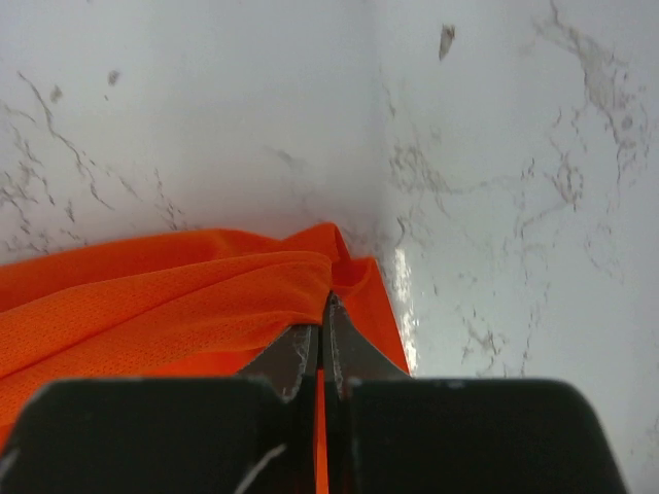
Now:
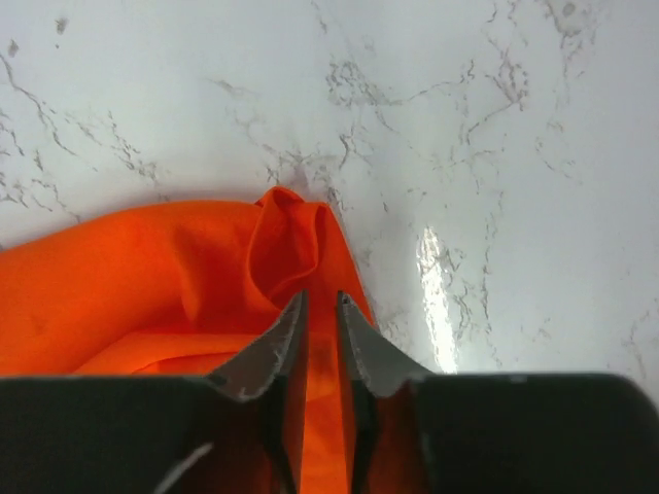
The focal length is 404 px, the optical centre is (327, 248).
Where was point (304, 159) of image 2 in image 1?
[359, 237]
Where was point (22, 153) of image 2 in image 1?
[52, 202]
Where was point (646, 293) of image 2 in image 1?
out of view
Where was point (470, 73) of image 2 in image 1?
[530, 171]
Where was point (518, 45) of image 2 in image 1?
[578, 150]
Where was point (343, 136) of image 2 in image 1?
[401, 218]
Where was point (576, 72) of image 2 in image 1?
[628, 181]
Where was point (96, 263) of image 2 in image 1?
hidden
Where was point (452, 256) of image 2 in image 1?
[495, 341]
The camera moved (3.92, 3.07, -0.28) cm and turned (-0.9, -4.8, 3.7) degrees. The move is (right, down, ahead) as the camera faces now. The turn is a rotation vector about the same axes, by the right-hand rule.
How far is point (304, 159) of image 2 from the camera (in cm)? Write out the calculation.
Same point in image 1: (359, 237)
Lens distortion: small
Corrected for the turn = (359, 237) rotated by (0.9, 4.8, -3.7) degrees = (392, 227)
Shift in x = 392 - 304 = 88 px
Pixels from centre = 392 - 327 = 65 px
Depth = (focal length × move right - pixels from centre × move ahead) / shift = (404 × 3.92 - 65 × (-0.28)) / 88 = (1583.68 - (-18.2)) / 88 = 1601.88 / 88 = 18.2 cm
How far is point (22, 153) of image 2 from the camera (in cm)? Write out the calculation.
Same point in image 1: (52, 202)
Lens distortion: small
Corrected for the turn = (52, 202) rotated by (0.9, 4.8, -3.7) degrees = (96, 214)
Shift in x = 96 - 22 = 74 px
Pixels from centre = 96 - 327 = -231 px
Depth = (focal length × move right - pixels from centre × move ahead) / shift = (404 × 3.92 - (-231) × (-0.28)) / 74 = (1583.68 - 64.68) / 74 = 1519 / 74 = 20.5 cm
